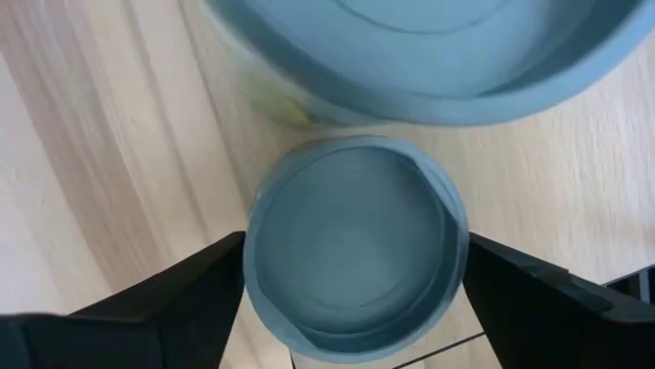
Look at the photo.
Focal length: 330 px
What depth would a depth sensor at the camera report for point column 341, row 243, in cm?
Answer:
10.0 centimetres
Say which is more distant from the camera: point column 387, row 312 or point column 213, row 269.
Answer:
point column 387, row 312
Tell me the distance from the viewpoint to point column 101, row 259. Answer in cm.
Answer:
15.2 centimetres
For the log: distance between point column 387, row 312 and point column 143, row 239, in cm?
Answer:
11.8 centimetres
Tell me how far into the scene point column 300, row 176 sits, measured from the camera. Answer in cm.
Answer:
9.4 centimetres
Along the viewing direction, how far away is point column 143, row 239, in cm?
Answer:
15.5 centimetres
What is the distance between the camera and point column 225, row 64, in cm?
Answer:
15.2 centimetres
